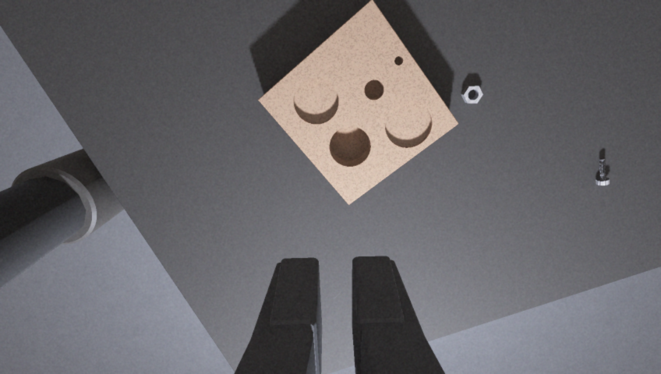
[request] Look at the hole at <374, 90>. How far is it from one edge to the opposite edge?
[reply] About 1.8 cm.
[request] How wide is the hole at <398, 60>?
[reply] About 0.8 cm.
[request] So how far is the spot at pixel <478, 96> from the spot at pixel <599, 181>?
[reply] About 16.5 cm.
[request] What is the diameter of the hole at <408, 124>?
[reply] About 4.4 cm.
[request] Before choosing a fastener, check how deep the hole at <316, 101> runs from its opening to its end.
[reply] About 0.6 cm.
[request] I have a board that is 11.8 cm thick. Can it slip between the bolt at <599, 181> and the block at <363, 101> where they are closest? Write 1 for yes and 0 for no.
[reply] 1
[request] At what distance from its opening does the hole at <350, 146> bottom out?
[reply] About 2.3 cm.
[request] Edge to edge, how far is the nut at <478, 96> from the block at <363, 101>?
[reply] About 2.1 cm.
